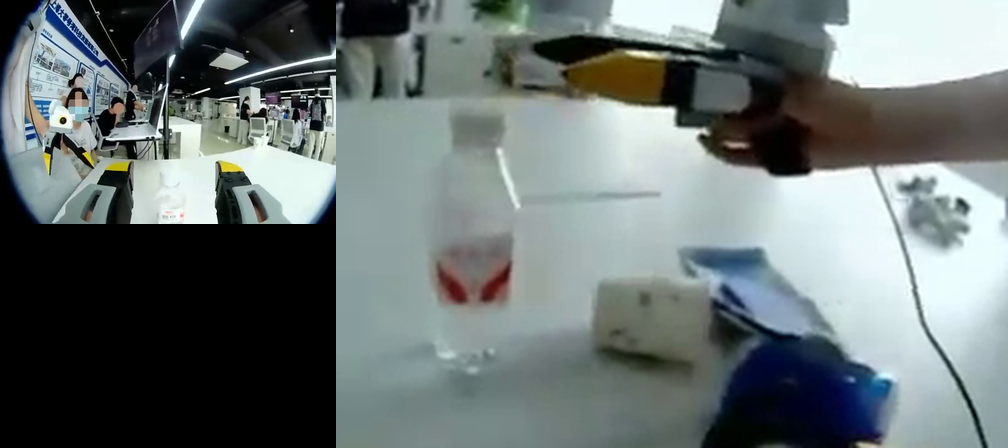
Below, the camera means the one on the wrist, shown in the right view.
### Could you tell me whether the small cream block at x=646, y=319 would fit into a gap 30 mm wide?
Nope

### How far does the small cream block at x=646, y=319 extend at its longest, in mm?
88

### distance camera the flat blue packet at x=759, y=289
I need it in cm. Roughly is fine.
47

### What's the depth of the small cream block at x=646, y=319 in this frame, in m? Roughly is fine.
0.35

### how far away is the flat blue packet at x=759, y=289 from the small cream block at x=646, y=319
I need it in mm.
174

